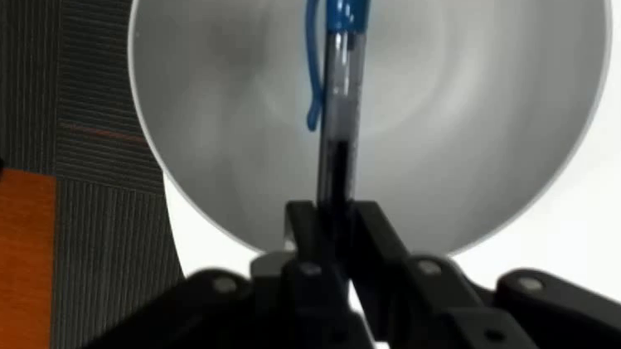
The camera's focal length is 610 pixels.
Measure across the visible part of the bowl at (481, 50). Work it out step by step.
Actual size ≈ 17.0 cm
Edges: (128, 65), (607, 65)
Apparent size = 607 - 128 = 479 px
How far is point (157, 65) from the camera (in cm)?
24.4
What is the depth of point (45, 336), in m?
1.278
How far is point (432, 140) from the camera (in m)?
0.280
